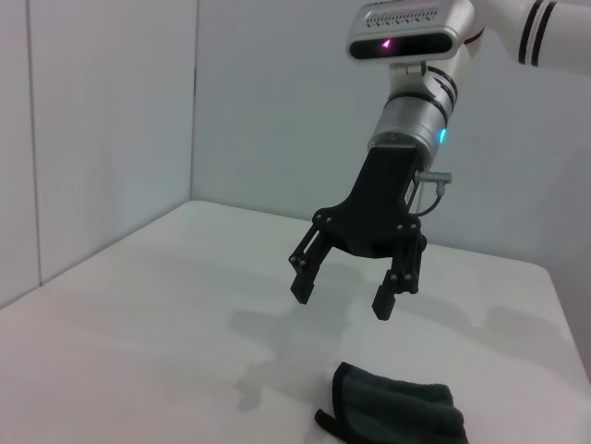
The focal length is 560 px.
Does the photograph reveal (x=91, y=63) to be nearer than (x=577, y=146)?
Yes

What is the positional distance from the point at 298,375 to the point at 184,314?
156 millimetres

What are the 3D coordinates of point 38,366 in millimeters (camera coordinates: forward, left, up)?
(502, 222, -126)

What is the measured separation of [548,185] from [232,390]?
575mm

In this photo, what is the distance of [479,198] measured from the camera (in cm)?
86.0

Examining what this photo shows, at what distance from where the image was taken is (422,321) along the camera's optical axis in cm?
66.0

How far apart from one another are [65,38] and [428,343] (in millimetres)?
506

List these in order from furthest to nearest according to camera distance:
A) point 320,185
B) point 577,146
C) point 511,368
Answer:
point 320,185 → point 577,146 → point 511,368

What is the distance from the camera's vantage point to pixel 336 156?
89.4 cm

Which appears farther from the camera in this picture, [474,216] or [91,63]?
[474,216]

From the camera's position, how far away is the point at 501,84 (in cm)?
80.0

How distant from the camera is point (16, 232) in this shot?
0.58 m

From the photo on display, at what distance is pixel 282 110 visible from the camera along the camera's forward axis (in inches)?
35.15

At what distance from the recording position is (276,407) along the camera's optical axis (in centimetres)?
48.5

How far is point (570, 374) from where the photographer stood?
0.59 meters

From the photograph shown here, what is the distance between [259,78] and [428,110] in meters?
0.47

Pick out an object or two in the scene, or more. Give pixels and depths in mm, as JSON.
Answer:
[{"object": "rag", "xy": [392, 407], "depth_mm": 472}]

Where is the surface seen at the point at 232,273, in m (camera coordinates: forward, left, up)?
(0.726, 0.074, -0.063)
